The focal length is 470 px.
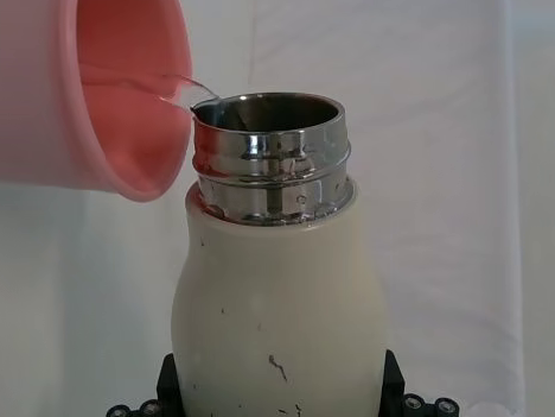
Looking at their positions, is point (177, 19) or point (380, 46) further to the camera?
point (380, 46)

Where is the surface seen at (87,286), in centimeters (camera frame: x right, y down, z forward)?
(-9.7, 4.0, 23.4)

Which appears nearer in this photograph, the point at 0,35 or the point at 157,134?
the point at 0,35

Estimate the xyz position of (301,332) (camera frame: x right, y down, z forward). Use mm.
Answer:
(6, 32, 122)

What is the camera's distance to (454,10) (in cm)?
52.9

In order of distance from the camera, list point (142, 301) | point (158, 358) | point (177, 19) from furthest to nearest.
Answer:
1. point (158, 358)
2. point (142, 301)
3. point (177, 19)

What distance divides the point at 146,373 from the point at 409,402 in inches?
7.95

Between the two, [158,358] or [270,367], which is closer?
[270,367]

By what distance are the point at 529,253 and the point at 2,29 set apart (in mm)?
608

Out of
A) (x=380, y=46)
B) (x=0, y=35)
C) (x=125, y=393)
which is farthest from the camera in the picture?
(x=380, y=46)

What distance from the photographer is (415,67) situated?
52.7cm

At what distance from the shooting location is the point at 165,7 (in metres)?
0.137

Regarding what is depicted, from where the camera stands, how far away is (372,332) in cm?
13.6

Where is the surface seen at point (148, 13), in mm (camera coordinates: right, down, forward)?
(-38, -58, 137)

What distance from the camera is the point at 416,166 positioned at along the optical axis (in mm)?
511

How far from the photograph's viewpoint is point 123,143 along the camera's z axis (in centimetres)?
14.4

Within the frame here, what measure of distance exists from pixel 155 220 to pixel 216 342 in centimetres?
19.8

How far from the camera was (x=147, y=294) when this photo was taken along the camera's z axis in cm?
30.0

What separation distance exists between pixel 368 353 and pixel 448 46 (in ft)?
1.560

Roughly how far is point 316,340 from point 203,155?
0.186 feet

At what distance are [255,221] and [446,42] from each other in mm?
490

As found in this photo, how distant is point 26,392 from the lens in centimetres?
18.9

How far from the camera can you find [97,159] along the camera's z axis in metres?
0.099
